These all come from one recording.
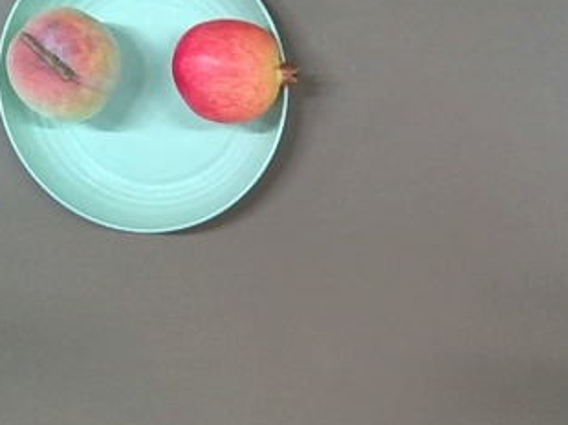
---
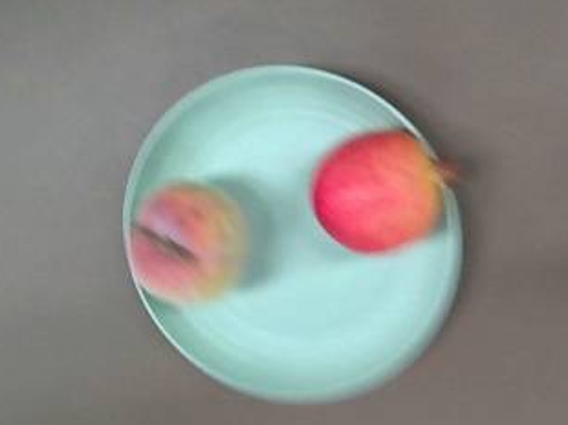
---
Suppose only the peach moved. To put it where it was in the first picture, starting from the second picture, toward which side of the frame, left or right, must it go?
Left

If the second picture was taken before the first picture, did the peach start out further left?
No

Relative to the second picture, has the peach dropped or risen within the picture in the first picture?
Risen

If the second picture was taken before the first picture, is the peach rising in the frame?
Yes

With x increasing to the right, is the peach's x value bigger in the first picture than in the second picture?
No

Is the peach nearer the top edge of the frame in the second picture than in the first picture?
No

